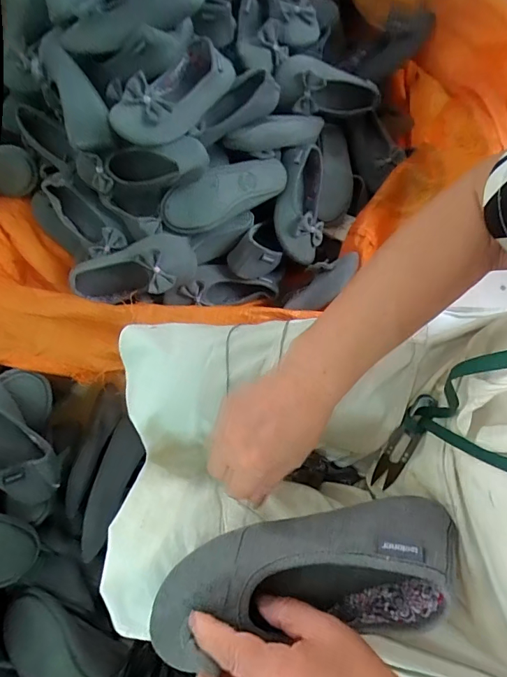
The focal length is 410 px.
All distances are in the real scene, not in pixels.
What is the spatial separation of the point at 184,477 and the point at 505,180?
0.39 meters

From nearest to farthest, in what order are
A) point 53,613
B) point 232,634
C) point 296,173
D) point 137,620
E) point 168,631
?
point 232,634
point 168,631
point 137,620
point 53,613
point 296,173

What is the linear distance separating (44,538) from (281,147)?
81.4 cm

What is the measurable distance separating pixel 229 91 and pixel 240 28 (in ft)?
0.49

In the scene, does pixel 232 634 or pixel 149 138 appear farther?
pixel 149 138

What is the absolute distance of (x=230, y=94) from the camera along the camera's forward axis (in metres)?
0.78

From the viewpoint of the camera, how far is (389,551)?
289 mm

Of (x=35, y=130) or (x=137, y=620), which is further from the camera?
(x=35, y=130)

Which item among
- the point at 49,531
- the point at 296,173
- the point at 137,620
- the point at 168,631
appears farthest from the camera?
the point at 296,173

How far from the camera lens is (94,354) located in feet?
2.27

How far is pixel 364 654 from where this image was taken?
10.87 inches

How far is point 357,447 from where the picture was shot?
0.41 metres

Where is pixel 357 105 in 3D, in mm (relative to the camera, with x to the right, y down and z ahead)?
(217, -486, 867)

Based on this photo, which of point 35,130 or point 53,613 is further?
point 35,130

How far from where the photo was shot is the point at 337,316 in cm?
32.8

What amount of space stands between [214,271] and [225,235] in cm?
7.5

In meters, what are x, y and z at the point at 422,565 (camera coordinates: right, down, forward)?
(0.114, 0.153, 0.279)

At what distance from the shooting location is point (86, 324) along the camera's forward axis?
69.8 centimetres

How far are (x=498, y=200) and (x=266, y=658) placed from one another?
337 mm

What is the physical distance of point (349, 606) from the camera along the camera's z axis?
1.101ft

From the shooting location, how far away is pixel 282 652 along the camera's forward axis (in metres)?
0.27

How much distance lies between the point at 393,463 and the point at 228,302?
1.686 feet

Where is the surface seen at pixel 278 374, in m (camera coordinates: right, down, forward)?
(0.020, 0.029, 0.337)
